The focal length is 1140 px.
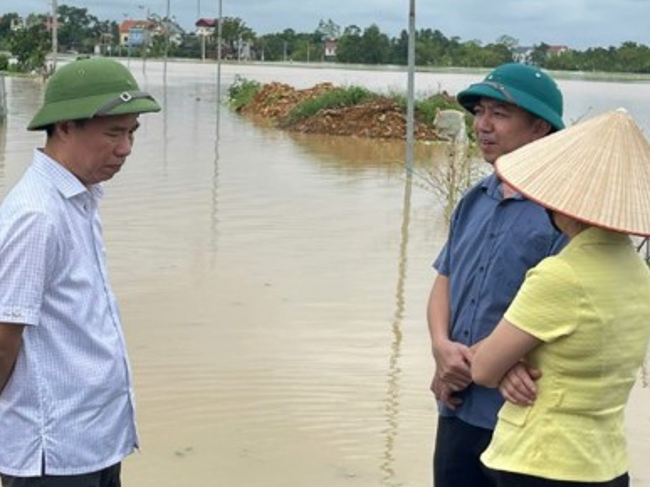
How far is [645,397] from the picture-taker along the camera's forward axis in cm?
646

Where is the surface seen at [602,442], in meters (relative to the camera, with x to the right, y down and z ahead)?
(0.61, 0.44, 2.53)

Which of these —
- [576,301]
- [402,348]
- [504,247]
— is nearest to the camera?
[576,301]

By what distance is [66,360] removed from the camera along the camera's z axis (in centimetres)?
259

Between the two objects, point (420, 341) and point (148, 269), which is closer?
point (420, 341)

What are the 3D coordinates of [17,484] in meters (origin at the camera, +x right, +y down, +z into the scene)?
(-0.70, 0.55, 2.60)

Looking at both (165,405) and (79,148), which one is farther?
(165,405)

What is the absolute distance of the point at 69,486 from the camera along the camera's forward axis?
2.61 m

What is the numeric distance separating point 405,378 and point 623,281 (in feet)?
14.2

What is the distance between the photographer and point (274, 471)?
199 inches

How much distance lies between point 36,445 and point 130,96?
0.84m

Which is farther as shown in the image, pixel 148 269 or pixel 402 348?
pixel 148 269

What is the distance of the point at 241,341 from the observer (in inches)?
290

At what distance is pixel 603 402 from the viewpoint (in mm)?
2508

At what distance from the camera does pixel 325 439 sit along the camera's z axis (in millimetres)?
5545

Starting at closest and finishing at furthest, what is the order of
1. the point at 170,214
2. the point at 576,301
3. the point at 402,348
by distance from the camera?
the point at 576,301 < the point at 402,348 < the point at 170,214

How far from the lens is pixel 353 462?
5.23 meters

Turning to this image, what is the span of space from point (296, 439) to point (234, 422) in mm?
378

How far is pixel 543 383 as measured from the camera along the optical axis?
2485 millimetres

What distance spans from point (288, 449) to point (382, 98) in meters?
25.5

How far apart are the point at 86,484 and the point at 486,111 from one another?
4.85 feet

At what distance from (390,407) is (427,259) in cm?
498

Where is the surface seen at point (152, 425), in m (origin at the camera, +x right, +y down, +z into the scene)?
(-0.85, 0.90, 5.61)
